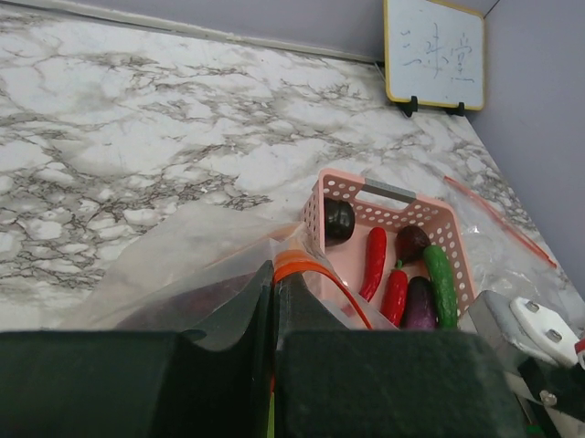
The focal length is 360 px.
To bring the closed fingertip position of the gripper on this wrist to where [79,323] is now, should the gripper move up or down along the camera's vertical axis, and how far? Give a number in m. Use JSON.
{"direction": "down", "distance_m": 0.074}

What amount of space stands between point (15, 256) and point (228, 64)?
42.2 centimetres

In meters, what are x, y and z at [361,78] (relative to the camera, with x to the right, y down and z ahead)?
(0.134, -0.299, 0.730)

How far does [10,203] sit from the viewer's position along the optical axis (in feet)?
1.17

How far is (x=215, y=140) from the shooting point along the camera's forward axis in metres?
0.50

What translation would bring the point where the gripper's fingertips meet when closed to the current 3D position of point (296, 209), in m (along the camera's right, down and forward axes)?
(0.008, -0.038, 0.346)

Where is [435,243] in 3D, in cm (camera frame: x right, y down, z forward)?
(19.8, 2.7, 50.6)

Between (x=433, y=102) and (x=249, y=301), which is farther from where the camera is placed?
(x=433, y=102)

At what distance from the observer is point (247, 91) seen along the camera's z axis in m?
0.58

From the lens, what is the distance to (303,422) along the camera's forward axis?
0.093 ft

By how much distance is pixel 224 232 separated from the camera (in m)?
0.41

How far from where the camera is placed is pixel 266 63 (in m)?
0.63

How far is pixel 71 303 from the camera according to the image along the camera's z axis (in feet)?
1.10

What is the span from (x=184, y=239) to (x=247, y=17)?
46.4cm

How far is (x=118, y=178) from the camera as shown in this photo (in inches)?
16.37

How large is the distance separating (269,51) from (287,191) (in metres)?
0.31

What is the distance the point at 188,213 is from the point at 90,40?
0.31 metres

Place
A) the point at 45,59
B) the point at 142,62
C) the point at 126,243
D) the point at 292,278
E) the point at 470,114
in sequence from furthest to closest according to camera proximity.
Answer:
the point at 470,114
the point at 142,62
the point at 45,59
the point at 126,243
the point at 292,278

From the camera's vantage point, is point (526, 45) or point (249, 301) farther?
point (526, 45)

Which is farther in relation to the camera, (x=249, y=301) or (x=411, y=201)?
(x=411, y=201)

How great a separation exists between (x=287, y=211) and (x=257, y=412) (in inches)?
16.70

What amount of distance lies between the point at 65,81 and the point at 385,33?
1.783ft

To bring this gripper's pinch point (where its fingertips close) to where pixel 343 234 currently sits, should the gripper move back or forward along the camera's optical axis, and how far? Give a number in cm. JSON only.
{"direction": "forward", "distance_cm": 29.8}

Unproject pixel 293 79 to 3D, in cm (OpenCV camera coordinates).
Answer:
(-0.4, -25.8, 64.0)

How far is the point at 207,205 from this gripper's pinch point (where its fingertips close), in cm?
31.4

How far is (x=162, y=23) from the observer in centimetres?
58.2

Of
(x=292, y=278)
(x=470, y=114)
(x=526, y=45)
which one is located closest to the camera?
(x=292, y=278)
